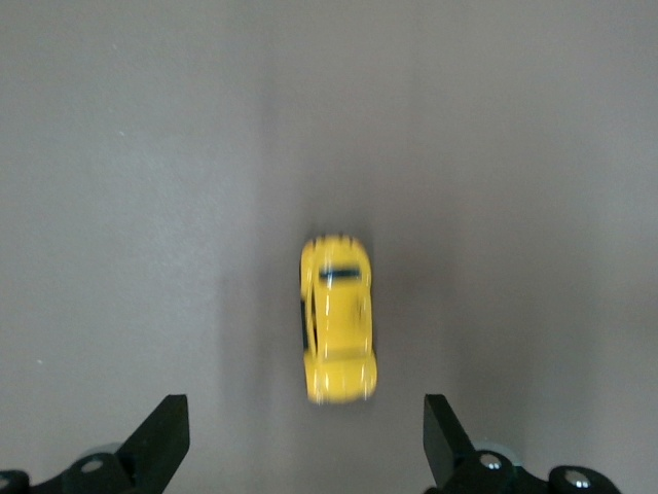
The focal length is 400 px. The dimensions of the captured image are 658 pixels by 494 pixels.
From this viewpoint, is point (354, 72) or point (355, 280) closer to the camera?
point (355, 280)

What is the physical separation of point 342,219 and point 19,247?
0.199 m

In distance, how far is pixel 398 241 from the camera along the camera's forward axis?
0.277 m

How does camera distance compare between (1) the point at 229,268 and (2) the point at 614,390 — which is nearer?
(1) the point at 229,268

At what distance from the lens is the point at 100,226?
0.801ft

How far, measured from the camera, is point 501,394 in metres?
0.297

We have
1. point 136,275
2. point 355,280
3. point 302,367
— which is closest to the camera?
point 355,280

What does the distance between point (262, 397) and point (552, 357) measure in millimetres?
219

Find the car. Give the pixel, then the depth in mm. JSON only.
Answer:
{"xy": [337, 334], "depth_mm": 225}

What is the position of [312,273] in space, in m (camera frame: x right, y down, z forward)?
(-0.012, 0.013, 0.231)

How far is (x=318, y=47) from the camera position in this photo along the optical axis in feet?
0.860

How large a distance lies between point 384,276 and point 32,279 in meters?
0.221

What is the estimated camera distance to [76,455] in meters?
0.247

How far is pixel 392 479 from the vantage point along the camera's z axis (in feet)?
0.934

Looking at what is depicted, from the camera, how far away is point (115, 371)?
24.9 cm

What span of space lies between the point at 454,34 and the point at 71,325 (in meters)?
0.319

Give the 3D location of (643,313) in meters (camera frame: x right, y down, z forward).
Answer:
(0.248, 0.049, 0.315)

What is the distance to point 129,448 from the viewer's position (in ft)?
0.377
